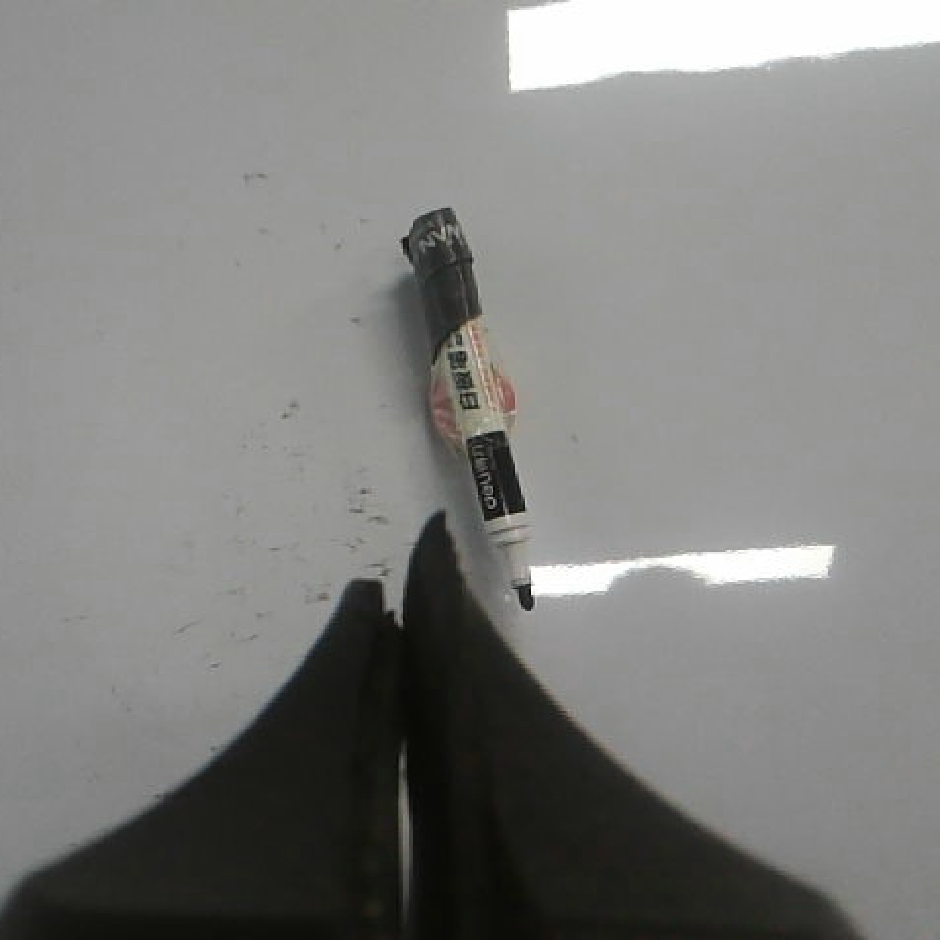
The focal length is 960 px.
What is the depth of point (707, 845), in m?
0.07
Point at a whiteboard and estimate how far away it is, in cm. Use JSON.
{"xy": [18, 353], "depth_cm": 35.4}
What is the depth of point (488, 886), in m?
0.07
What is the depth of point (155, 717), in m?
0.32
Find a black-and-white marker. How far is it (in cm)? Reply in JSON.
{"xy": [469, 402], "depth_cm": 31.7}
